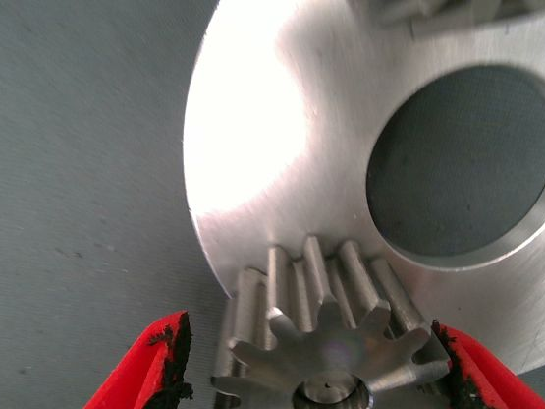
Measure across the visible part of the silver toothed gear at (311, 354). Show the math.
True size ~ 4.5 cm
Edge pixels: (219, 354), (445, 354)
Size in pixels = 445 - 219 = 226 px
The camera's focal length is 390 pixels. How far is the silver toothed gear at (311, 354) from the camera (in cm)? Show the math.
Distance from the camera = focal length * true size / size in pixels = 390 * 4.5 / 226 = 7.8 cm
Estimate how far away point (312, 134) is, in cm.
8.6
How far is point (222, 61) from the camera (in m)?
0.080
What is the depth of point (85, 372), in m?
0.127
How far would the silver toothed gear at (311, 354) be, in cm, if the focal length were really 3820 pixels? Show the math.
Distance from the camera = focal length * true size / size in pixels = 3820 * 4.5 / 226 = 76.1 cm
